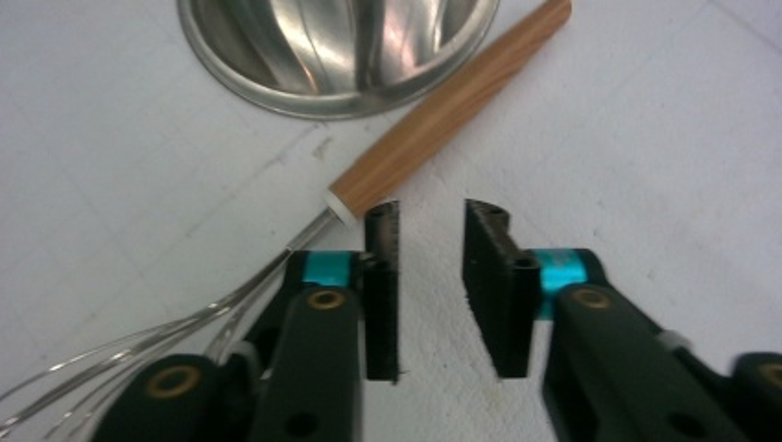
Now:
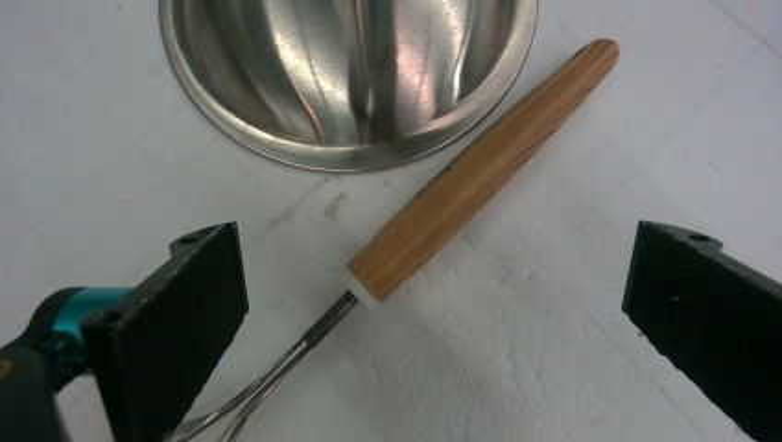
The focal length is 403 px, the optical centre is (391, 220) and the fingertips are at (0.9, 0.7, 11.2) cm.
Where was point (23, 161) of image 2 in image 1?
[59, 115]
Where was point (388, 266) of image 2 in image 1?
[362, 182]
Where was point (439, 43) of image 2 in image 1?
[421, 3]
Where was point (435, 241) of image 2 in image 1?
[404, 165]
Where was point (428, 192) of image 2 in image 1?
[398, 124]
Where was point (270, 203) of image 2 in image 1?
[265, 147]
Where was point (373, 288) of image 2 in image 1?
[348, 200]
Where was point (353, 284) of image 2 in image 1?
[332, 201]
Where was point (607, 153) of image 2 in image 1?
[567, 98]
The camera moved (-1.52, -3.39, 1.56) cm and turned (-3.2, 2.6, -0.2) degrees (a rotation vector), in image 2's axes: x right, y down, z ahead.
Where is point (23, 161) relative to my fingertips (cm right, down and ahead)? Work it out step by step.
Match in image 1: (59, 115)
Lens distortion: small
Without the rotation = (59, 115) rotated by (3.2, -2.6, 0.2) degrees = (21, 85)
Disparity in y = 85 - 161 = -76 px
Pixels from centre = 85 - 220 = -135 px
Depth = (focal length * move down - pixels from centre * move ahead) / disparity = (403 * (-3.39) - (-135) * 1.56) / (-76) = (-1366.17 - (-210.6)) / (-76) = -1155.57 / (-76) = 15.2 cm
Right of the camera = (x - centre x) * depth / focal length = (23 - 391) * 15.2 / 403 = -13.9 cm
Down from the camera = (y - centre y) * depth / focal length = (161 - 220) * 15.2 / 403 = -2.2 cm
From the fingertips = (right, down, depth) - fingertips = (-13.9, -2.2, 15.2) - (0.9, 0.7, 11.2) = (-14.8, -2.9, 4.0) cm
Between the fingers? no
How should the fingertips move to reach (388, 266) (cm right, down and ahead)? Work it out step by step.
Match in image 1: (362, 182)
Lens distortion: small
Without the rotation = (362, 182) rotated by (3.2, -2.6, 0.2) degrees = (343, 159)
Disparity in y = 159 - 266 = -107 px
Pixels from centre = 159 - 220 = -61 px
Depth = (focal length * move down - pixels from centre * move ahead) / disparity = (403 * (-3.39) - (-61) * 1.56) / (-107) = (-1366.17 - (-95.16)) / (-107) = -1271.01 / (-107) = 11.9 cm
Right of the camera = (x - centre x) * depth / focal length = (388 - 391) * 11.9 / 403 = -0.1 cm
Down from the camera = (y - centre y) * depth / focal length = (266 - 220) * 11.9 / 403 = 1.4 cm
From the fingertips = (right, down, depth) - fingertips = (-0.1, 1.4, 11.9) - (0.9, 0.7, 11.2) = (-1.0, 0.7, 0.7) cm
Between the fingers? yes
